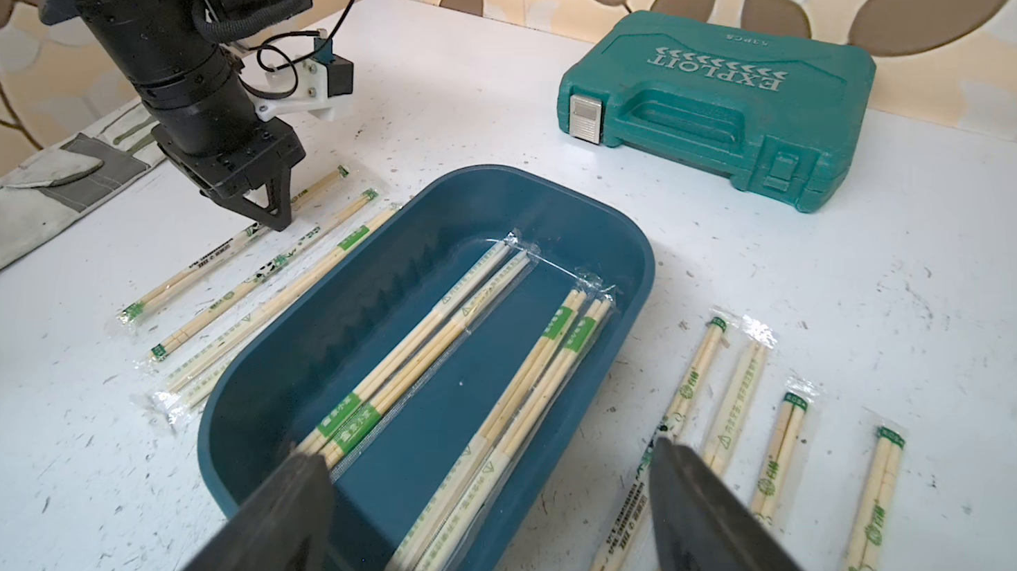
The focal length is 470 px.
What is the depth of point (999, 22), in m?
0.399
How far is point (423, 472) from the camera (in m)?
0.264
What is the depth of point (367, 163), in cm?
48.0
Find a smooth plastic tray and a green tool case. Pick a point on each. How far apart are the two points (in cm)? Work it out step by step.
Smooth plastic tray: at (305, 361), depth ≈ 29.1 cm
Green tool case: at (749, 105), depth ≈ 39.3 cm
Offset across the image ≈ 37.7 cm
Depth offset = 39.3 − 29.1 = 10.2 cm
Straight-line distance = √(offset across the image² + depth offset²) = √(37.7² + 10.2²) = 39.1 cm
